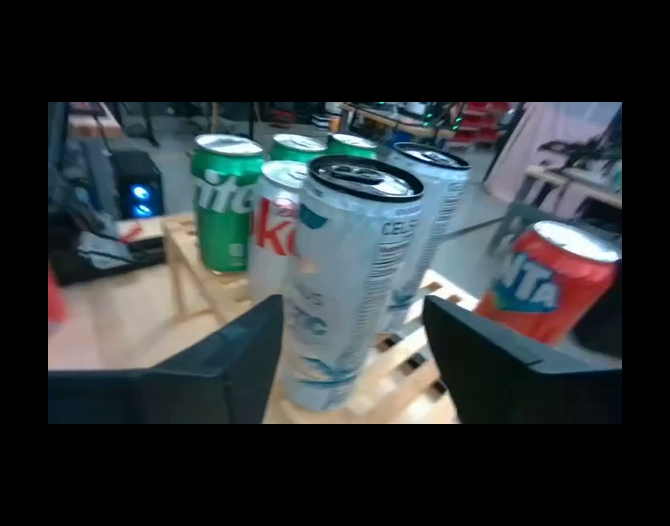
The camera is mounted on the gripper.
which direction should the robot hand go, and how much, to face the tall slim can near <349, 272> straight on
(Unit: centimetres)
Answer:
left by 0.3 cm; up by 0.3 cm
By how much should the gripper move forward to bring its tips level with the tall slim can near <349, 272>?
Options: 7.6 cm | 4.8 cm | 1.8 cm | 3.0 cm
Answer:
3.0 cm
